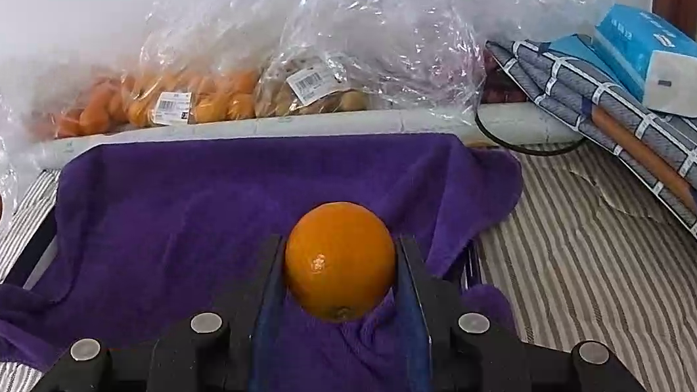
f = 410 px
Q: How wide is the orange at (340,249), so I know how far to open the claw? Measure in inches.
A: Roughly 1.2 inches.
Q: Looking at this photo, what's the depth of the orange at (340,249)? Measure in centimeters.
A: Roughly 10.2 centimeters.
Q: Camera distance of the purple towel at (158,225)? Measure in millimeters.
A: Roughly 299 millimeters.
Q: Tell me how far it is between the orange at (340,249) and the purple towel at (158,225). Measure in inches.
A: Roughly 9.8 inches.
